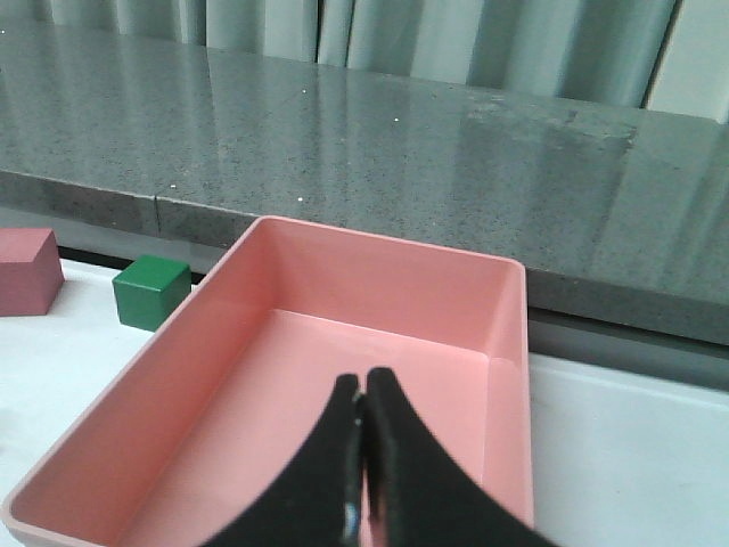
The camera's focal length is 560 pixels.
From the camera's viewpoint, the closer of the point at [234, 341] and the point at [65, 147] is the point at [234, 341].
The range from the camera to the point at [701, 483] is 42.4 centimeters.
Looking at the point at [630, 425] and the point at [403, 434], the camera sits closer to the point at [403, 434].
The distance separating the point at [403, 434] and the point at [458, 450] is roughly 36.4 centimeters.
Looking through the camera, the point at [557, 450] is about 43.9 centimeters away.
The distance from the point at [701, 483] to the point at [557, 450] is 10.5 centimeters.
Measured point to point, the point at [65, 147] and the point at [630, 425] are 62.3 centimeters apart.
